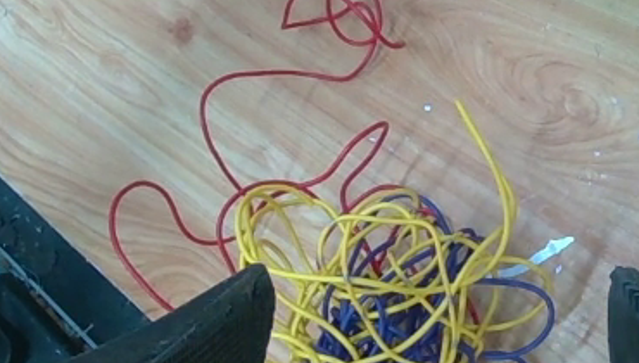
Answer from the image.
pixel 588,232 distance from lens:
23.9 cm
pixel 116,85 / pixel 588,232 distance:
25.0 cm
pixel 116,85 camera range:
39.3 cm
measured depth of pixel 455,80:
28.2 cm
pixel 520,25 camera distance:
27.1 cm
extra depth of pixel 90,158 over pixel 370,325:
17.6 cm
camera-to-pixel 551,273 distance:
24.3 cm
